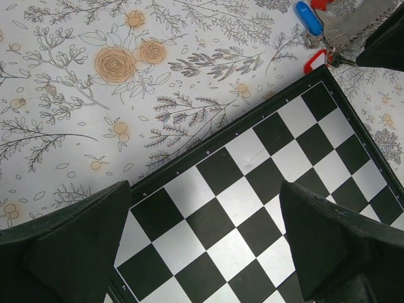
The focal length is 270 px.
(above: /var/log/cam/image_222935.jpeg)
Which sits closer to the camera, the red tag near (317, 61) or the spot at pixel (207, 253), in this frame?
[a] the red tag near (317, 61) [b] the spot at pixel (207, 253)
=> b
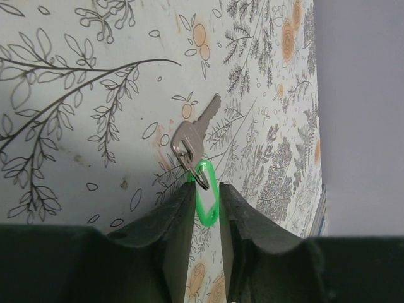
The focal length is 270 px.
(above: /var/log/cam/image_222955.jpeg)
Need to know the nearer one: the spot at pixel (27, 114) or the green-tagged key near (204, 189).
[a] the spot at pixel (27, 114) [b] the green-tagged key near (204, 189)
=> a
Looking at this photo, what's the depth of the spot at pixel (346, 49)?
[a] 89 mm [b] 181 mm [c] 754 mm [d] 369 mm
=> d
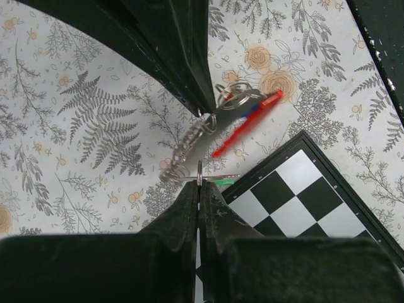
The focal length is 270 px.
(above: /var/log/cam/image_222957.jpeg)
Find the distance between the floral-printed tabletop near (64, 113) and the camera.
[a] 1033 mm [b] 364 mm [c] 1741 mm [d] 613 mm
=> b
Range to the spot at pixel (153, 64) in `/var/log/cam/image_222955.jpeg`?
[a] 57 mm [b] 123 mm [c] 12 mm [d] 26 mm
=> b
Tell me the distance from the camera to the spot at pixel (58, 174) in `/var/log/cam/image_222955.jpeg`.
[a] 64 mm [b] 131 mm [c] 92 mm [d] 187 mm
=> c
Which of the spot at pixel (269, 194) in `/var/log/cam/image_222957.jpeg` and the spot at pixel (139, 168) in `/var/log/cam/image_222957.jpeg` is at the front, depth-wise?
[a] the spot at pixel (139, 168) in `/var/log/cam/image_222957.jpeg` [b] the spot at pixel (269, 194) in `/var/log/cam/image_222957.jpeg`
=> b
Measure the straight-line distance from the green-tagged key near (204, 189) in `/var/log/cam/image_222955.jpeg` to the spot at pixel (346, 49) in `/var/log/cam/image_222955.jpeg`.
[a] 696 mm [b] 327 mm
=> b
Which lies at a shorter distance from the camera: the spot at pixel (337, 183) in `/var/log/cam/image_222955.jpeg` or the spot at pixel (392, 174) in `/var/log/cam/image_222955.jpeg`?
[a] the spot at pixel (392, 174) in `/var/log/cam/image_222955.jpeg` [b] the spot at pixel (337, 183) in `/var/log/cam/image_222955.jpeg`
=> a
